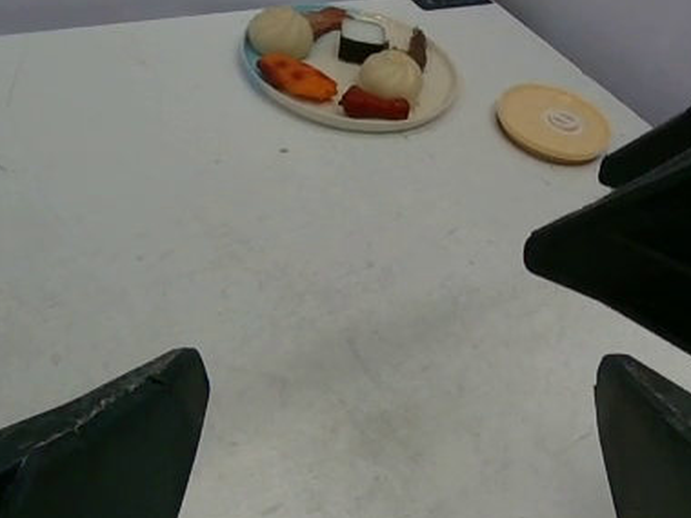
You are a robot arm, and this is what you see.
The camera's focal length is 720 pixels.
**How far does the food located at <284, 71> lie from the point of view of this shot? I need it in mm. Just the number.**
620

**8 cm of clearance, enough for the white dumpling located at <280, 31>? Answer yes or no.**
Yes.

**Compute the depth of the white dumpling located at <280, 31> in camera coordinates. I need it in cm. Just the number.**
64.2

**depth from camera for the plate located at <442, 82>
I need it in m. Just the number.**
0.709

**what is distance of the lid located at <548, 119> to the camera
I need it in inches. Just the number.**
27.4

